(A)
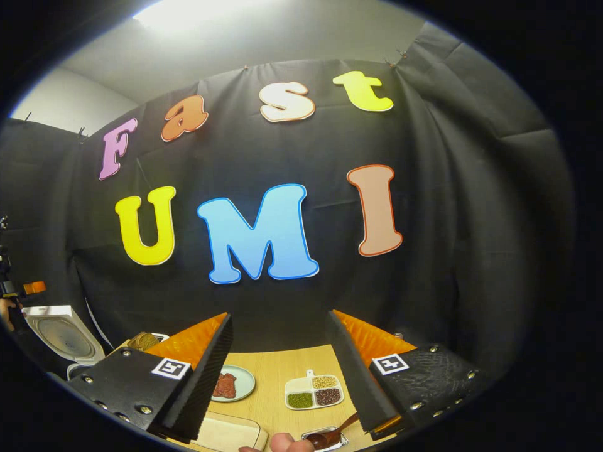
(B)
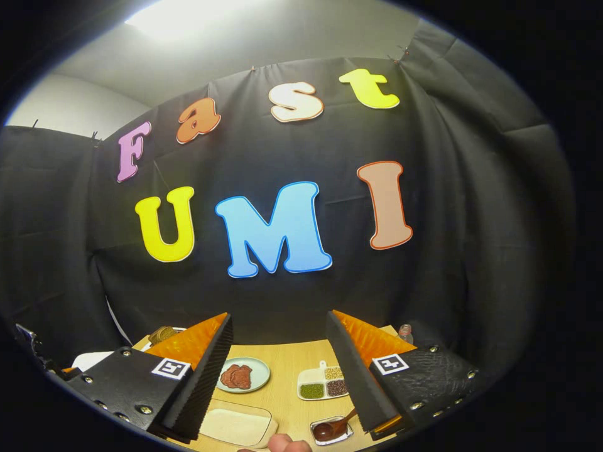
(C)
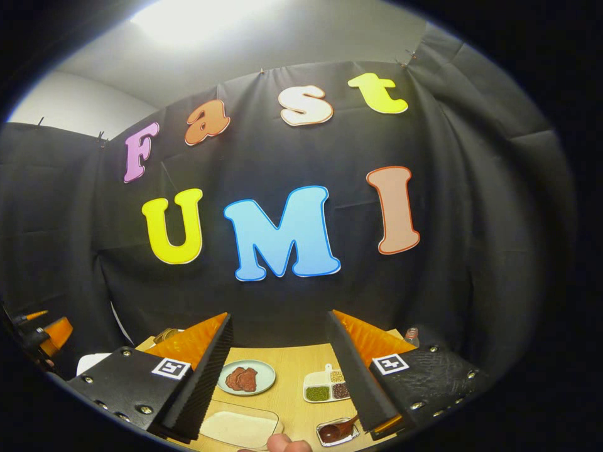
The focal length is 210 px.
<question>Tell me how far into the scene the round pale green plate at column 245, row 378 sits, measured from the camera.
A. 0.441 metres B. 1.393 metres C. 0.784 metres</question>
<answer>A</answer>
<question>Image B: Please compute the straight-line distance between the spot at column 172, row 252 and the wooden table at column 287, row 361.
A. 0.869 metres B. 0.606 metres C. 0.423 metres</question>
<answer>B</answer>
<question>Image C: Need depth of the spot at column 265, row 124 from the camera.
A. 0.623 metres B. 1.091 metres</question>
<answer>A</answer>
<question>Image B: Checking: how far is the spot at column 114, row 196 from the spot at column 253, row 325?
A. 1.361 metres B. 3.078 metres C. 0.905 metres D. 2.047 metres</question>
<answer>C</answer>
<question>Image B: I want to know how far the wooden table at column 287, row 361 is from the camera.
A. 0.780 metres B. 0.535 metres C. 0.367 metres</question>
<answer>B</answer>
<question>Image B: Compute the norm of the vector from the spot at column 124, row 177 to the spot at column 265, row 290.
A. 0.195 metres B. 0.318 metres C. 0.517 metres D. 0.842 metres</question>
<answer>D</answer>
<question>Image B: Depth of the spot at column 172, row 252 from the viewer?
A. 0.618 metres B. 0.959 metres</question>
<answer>A</answer>
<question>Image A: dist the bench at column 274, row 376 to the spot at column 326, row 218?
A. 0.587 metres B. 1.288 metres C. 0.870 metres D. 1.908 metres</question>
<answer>A</answer>
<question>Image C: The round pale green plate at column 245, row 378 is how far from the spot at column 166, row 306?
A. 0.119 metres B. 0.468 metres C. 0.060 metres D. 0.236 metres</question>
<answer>B</answer>
